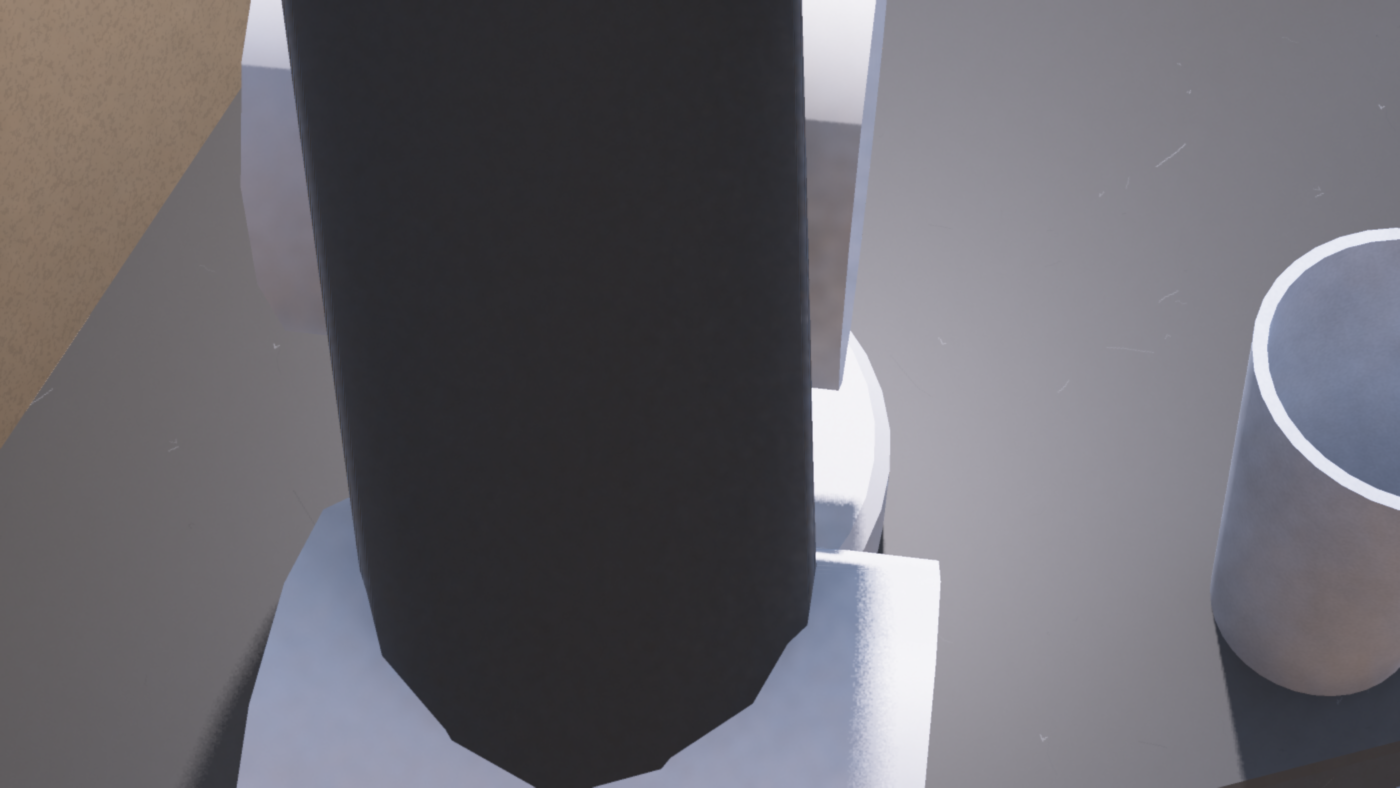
1. Need to know if point (1179, 733) is further from the camera than point (413, 393). Reply YES or NO.
YES
2. Which object has the greater depth, point (338, 545) or point (610, 526)?
Point (338, 545), I'd say.
3. Report the depth value at point (1284, 2).
62.8 cm.
4. How much distance separates the camera from point (1229, 501)?
It's about 47.4 cm away.
